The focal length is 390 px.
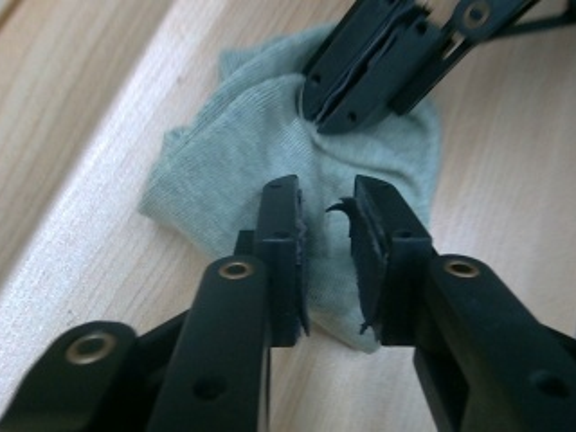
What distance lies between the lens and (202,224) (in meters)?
0.092

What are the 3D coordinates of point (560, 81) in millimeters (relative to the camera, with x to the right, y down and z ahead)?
(110, -54, 154)

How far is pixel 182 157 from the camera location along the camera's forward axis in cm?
9.0

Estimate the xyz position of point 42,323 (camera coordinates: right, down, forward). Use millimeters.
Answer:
(-69, 30, 111)

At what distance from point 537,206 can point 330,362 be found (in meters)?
0.095

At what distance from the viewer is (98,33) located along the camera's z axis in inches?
5.28

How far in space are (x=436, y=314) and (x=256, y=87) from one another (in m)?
0.069

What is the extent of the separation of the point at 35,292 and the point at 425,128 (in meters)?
0.128

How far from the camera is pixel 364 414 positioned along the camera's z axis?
0.380ft

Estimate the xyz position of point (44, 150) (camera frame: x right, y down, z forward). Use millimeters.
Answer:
(-76, -20, 122)

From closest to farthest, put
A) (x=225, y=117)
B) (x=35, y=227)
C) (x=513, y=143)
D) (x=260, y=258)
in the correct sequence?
(x=260, y=258) < (x=225, y=117) < (x=35, y=227) < (x=513, y=143)

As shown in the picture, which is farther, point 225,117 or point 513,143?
point 513,143

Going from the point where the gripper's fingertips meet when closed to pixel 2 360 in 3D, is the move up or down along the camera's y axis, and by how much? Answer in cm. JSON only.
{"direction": "down", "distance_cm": 3.2}

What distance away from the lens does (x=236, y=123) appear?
0.094 m

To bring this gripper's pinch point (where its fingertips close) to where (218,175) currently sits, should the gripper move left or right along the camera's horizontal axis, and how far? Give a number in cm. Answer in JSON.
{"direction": "left", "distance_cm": 2.9}

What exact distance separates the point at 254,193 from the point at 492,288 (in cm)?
5.6

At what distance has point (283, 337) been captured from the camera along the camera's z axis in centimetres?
7.9

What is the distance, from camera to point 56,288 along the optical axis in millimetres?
114

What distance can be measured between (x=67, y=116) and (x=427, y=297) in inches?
4.74

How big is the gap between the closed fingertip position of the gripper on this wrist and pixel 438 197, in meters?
0.048

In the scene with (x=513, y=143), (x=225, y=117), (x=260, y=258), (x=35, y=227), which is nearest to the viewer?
(x=260, y=258)

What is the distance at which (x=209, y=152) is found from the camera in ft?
0.300

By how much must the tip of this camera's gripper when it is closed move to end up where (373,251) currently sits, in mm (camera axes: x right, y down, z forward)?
(5, 0, -31)

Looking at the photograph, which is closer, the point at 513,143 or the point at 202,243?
the point at 202,243

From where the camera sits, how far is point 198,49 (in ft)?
0.450

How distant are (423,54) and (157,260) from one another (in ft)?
0.305
